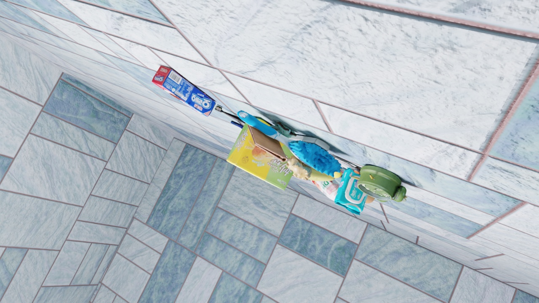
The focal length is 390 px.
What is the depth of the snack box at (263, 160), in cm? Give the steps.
Edge pixels: (233, 144), (292, 175)
True size across the view ~ 20.7 cm
Apparent size = sqrt((292 - 233)**2 + (175 - 144)**2) = 67 px
Distance = focal length * true size / apparent size = 390 * 20.7 / 67 = 120.5 cm
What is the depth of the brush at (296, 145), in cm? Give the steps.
Edge pixels: (238, 111), (341, 170)
True size across the view ~ 32.3 cm
Apparent size = sqrt((341 - 238)**2 + (170 - 111)**2) = 119 px
Distance = focal length * true size / apparent size = 390 * 32.3 / 119 = 105.9 cm
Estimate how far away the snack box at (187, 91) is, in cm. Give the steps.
Edge pixels: (156, 71), (213, 108)
True size across the view ~ 19.9 cm
Apparent size = sqrt((213 - 156)**2 + (108 - 71)**2) = 68 px
Distance = focal length * true size / apparent size = 390 * 19.9 / 68 = 114.1 cm
